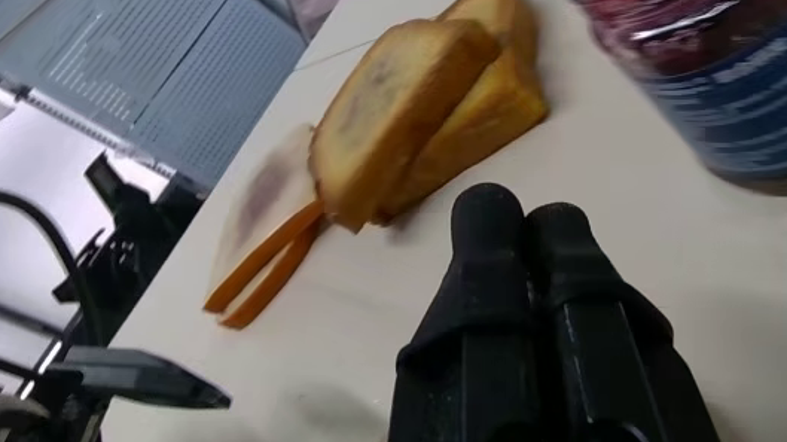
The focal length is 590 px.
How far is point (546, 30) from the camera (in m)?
0.294
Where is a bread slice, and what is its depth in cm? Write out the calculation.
Position in the image: (423, 66)
Opposite edges: (321, 196), (458, 20)
Span in the image = √((458 − 321)² + (196 − 20)²) = 223 px
Actual span ≈ 10.7 cm
Distance from the camera = focal length × actual span ÷ span in the image = 590 × 10.7 ÷ 223 = 28.3 cm
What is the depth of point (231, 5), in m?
1.450
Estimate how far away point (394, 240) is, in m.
0.286
